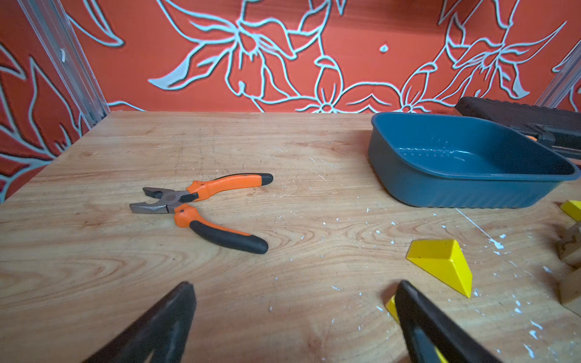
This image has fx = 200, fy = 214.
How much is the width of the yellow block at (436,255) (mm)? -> 37 millimeters
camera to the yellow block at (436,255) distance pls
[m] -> Roughly 0.197 meters.
